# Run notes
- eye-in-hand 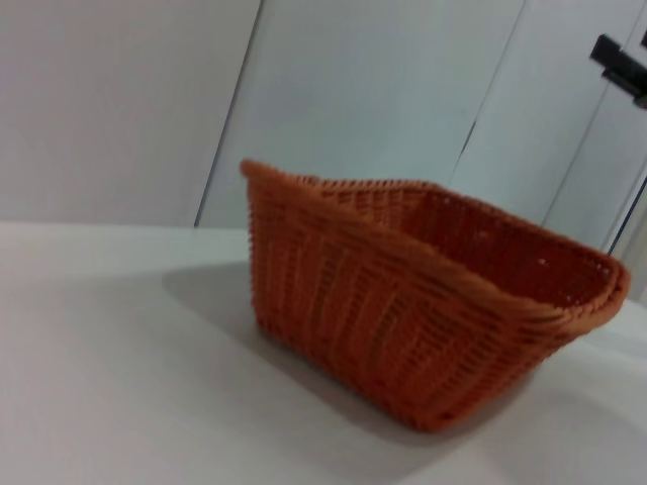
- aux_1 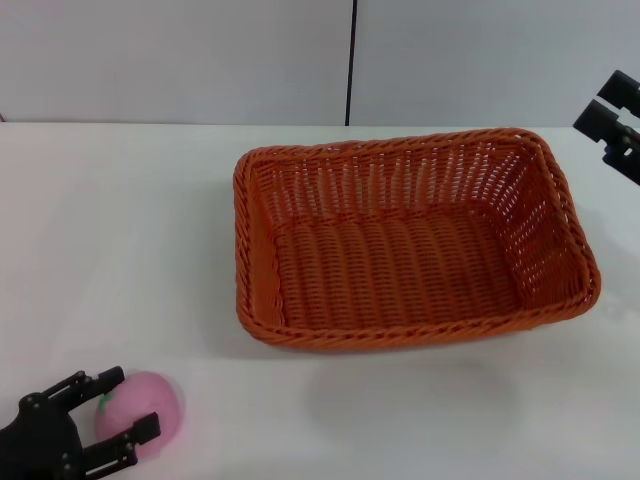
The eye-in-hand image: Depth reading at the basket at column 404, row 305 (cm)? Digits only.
34.1
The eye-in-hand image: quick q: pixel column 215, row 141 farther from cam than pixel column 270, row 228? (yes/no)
yes
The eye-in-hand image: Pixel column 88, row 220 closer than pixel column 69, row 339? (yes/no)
no
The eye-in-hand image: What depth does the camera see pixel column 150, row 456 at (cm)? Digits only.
27.9
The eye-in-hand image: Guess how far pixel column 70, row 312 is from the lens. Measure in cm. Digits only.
36.8
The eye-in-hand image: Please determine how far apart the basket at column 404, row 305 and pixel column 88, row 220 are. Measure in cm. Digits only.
28.7
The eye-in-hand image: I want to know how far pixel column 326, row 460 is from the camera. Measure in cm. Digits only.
32.2
